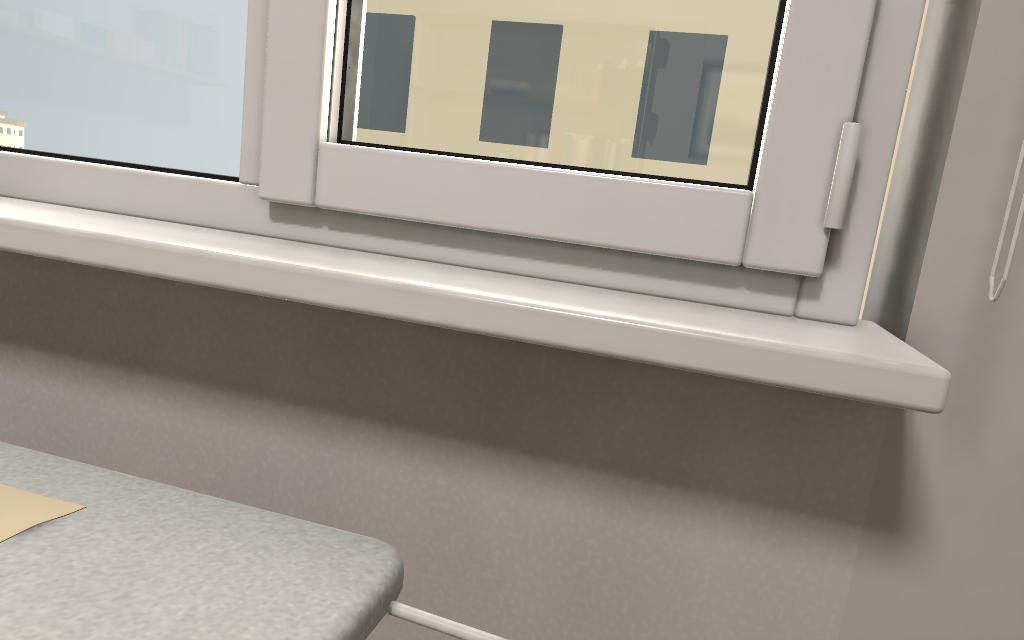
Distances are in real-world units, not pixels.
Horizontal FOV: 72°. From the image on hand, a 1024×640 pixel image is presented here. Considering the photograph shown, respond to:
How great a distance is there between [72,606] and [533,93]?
36.380 feet

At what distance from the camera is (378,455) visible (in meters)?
0.693

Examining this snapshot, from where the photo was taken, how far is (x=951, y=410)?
55.3 cm

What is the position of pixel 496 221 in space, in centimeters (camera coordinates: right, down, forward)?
(-1.4, -8.8, 63.1)

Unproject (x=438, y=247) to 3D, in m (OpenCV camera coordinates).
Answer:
(-0.070, -0.069, 0.672)

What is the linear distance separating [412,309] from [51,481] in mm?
267

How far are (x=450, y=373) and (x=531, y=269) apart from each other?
0.122 m

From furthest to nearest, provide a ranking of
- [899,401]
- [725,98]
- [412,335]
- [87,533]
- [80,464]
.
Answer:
[725,98] > [412,335] > [80,464] > [899,401] > [87,533]

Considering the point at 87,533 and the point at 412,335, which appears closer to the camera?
the point at 87,533

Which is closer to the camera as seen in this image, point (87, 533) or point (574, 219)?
point (87, 533)

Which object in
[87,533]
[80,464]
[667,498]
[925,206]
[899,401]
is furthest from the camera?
[667,498]

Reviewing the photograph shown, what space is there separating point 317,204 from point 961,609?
654 millimetres

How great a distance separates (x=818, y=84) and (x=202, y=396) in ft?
2.115

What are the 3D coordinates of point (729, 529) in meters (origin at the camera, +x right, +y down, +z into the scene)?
(0.187, 0.181, 0.612)

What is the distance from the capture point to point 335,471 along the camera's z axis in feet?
2.323

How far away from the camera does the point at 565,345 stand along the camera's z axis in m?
0.504

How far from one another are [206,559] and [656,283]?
408 millimetres

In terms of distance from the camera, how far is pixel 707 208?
1.910 feet

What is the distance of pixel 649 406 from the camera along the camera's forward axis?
0.615 m

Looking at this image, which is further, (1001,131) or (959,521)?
(959,521)

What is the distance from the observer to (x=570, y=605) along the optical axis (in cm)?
66.2

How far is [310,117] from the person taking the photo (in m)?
0.664

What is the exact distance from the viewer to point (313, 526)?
18.07 inches
